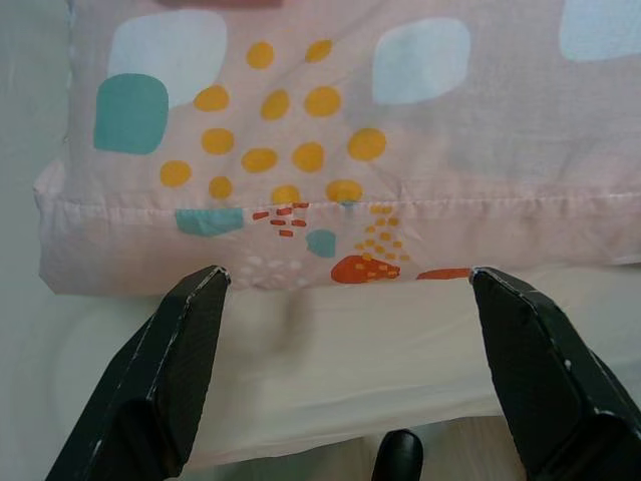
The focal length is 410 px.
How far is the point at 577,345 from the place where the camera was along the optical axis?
74mm

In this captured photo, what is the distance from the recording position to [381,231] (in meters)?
0.201

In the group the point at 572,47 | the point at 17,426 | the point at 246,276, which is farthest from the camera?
the point at 17,426

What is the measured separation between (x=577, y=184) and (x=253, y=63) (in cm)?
15.5

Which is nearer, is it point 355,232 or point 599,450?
point 599,450

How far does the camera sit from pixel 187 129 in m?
0.202

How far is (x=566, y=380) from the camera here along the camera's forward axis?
0.070 m

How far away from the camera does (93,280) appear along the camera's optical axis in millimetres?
257

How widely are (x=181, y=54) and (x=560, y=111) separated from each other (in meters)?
0.175

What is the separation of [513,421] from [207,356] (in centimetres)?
6.8

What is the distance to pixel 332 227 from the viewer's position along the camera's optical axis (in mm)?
205

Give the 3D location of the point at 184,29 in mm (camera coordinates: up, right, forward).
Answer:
(104, -67, 197)

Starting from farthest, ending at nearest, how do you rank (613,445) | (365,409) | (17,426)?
(17,426), (365,409), (613,445)

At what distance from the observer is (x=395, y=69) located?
6.86 inches

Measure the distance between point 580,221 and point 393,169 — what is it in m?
0.088

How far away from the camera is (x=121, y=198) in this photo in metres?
0.218

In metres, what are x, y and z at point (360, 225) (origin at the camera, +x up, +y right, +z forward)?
(0.008, 0.020, 0.201)

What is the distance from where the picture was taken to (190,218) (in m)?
0.213

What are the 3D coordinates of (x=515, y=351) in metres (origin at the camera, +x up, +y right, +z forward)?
(-0.024, 0.042, 0.086)

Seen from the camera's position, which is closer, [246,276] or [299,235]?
[299,235]

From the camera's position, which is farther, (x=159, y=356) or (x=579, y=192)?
(x=579, y=192)

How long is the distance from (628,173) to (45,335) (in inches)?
16.10

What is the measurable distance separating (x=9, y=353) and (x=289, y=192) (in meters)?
0.306
